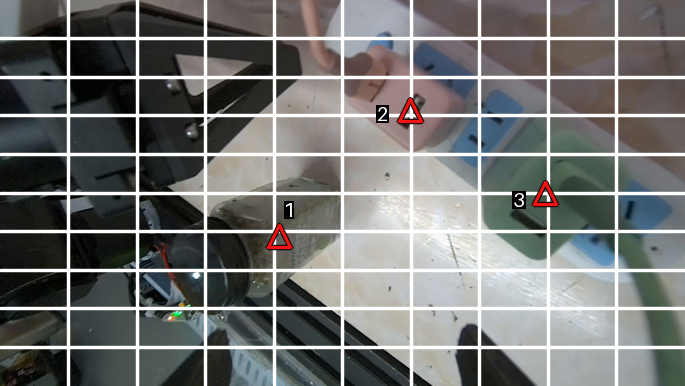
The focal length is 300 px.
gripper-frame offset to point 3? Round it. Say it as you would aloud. right by seven centimetres, then up by four centimetres, then forward by two centimetres
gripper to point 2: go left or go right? right
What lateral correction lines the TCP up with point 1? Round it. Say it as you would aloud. left by three centimetres
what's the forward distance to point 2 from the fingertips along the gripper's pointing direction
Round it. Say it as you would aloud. five centimetres
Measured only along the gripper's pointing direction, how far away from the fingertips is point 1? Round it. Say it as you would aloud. seven centimetres
